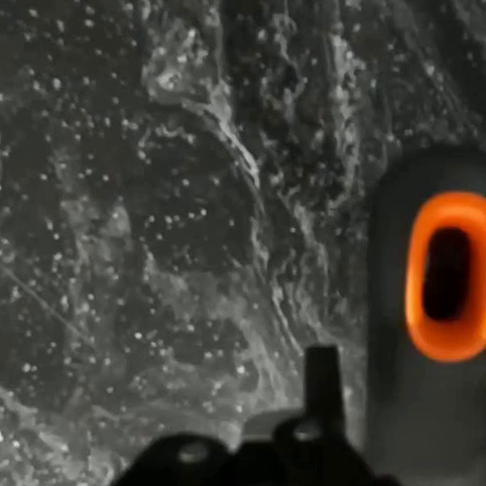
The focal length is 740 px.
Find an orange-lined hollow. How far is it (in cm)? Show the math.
Pixel: (455, 241)
Edge pixels: (449, 362), (458, 192)
Span in the image = sqrt((458 - 449)^2 + (362 - 192)^2) = 170 px
True span ≈ 3.9 cm
Distance from the camera = focal length * true span / span in the image = 740 * 3.9 / 170 = 17.0 cm
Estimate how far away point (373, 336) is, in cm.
18.3
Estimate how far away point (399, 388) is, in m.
0.181
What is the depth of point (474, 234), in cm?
16.7
